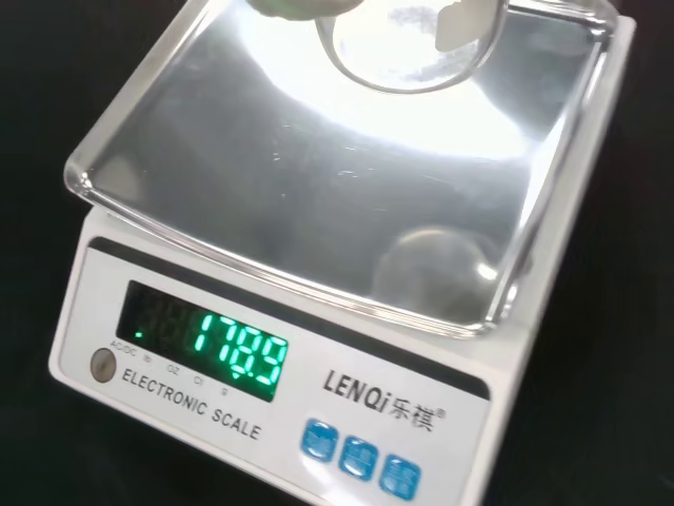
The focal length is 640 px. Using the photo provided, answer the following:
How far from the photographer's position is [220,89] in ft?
0.91

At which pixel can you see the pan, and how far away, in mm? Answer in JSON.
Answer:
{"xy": [348, 179], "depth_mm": 249}

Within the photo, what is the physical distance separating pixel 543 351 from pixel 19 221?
0.28 meters

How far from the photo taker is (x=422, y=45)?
0.27m

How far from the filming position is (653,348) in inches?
10.59

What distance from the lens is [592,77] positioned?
0.836ft

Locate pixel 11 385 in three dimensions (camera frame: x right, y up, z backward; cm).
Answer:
(-15.4, -6.2, -30.5)

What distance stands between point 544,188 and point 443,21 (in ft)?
0.28

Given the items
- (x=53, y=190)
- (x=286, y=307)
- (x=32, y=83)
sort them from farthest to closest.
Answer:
1. (x=32, y=83)
2. (x=53, y=190)
3. (x=286, y=307)

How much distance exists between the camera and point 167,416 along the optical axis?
26.2cm

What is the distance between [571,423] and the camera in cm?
26.0

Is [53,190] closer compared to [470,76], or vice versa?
[470,76]

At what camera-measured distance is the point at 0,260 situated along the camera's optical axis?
0.34 meters

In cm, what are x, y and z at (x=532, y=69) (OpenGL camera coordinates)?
(7.7, 7.4, -26.0)

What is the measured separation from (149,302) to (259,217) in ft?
0.20

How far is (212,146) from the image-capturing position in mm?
264

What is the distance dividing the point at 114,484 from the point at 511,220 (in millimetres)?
196

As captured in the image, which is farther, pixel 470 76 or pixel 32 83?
pixel 32 83
